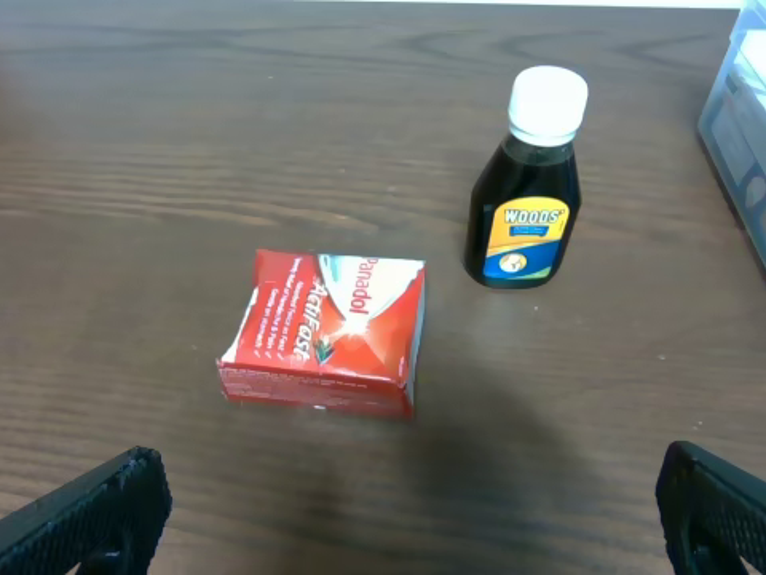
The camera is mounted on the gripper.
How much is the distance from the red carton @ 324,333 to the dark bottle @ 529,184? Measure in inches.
approximately 4.4 in
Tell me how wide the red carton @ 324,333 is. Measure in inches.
approximately 3.1 in
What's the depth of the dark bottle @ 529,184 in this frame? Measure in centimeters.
approximately 23.0 cm
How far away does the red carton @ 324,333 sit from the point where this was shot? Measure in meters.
approximately 0.223 m
